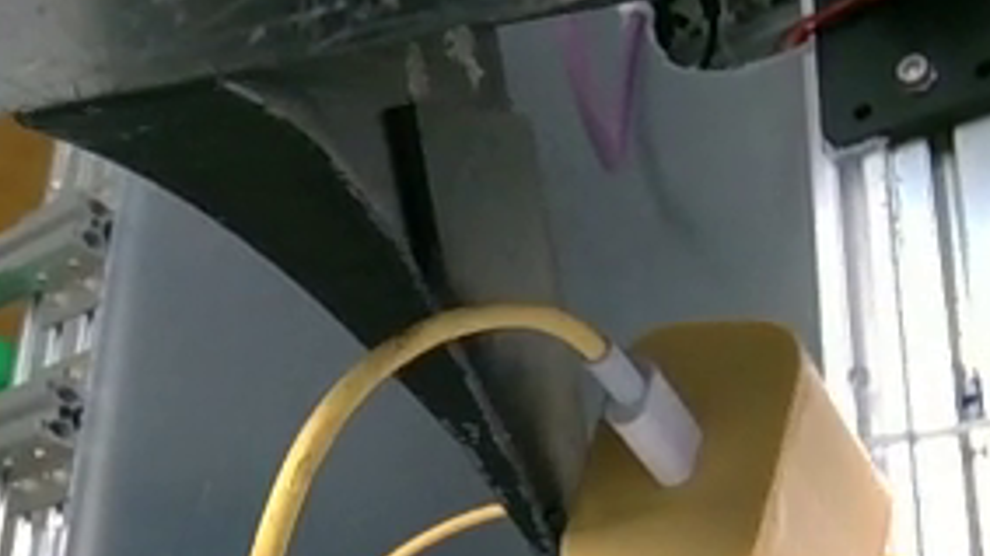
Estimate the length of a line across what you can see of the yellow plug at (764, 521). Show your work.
Physical size: about 4.2 cm
Edges: (585, 473), (879, 553)
Apparent size = sqrt((879 - 585)^2 + (553 - 473)^2) = 305 px
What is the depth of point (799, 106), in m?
0.49
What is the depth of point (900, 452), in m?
0.42
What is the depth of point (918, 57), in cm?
45.6
